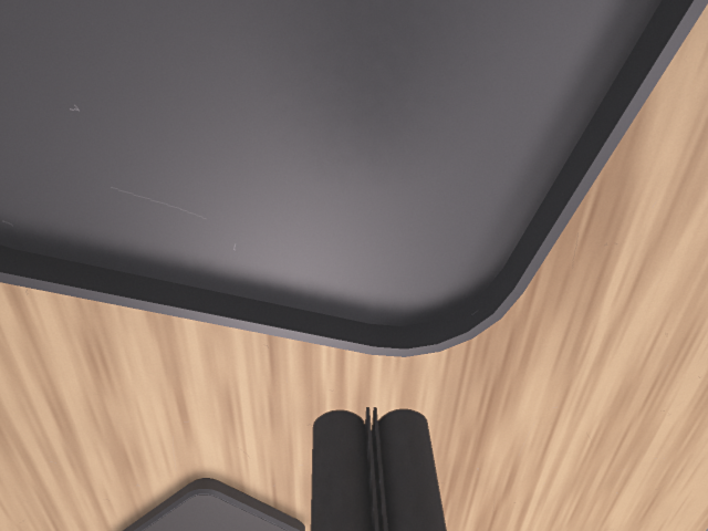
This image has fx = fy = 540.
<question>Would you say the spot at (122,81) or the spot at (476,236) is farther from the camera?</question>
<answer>spot at (476,236)</answer>
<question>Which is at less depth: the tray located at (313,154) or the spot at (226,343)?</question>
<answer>tray located at (313,154)</answer>
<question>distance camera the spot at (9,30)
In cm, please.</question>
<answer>13.5</answer>
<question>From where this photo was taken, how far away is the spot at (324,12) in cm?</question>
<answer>13.8</answer>
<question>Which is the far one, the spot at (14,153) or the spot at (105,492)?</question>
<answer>spot at (105,492)</answer>
